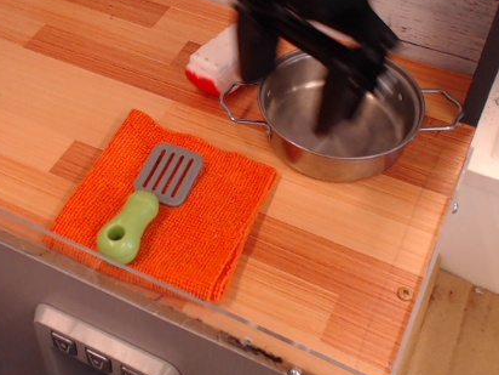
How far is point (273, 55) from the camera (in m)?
0.430
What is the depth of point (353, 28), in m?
0.356
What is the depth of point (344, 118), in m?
0.399
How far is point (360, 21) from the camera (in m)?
0.362
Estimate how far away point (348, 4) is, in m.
0.374
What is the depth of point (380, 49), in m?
0.348
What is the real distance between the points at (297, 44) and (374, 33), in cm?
4.9
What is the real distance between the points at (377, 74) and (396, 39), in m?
0.019
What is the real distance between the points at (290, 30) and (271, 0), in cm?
2.6
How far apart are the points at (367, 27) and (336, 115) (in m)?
0.049
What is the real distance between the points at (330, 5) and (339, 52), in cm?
2.5
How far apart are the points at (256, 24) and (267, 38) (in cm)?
1.8
